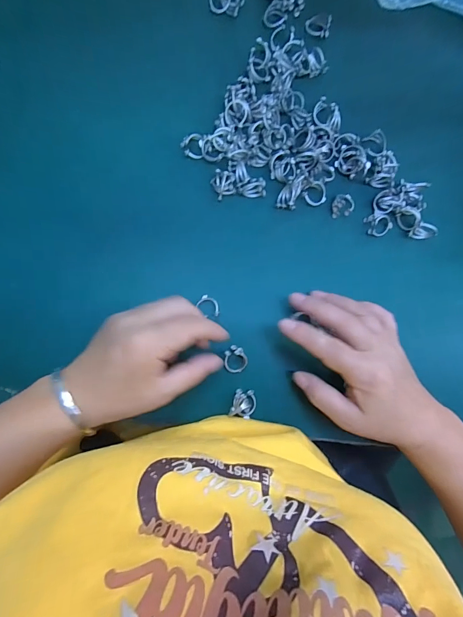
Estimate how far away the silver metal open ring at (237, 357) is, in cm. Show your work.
Edge pixels: (235, 345), (235, 373)
True span: about 2.6 cm
Apparent span = 373 - 345 = 28 px
Focal length: about 330 px
Depth = focal length * true span / apparent span = 330 * 2.6 / 28 = 30.6 cm
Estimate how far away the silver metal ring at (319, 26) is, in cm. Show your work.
Edge pixels: (304, 26), (330, 26)
True span: about 2.5 cm
Apparent span = 330 - 304 = 26 px
Depth = focal length * true span / apparent span = 330 * 2.5 / 26 = 31.7 cm
